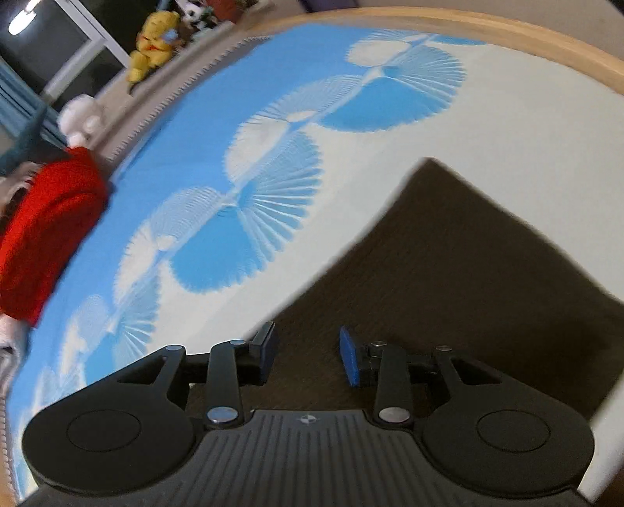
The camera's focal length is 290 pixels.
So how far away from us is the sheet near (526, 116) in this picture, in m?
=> approx. 0.24 m
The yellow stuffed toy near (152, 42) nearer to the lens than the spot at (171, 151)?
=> no
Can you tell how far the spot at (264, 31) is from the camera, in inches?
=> approx. 36 in
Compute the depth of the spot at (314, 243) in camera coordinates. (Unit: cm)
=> approx. 29 cm
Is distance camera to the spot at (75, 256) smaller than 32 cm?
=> no
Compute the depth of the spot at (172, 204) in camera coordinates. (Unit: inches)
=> approx. 19 in
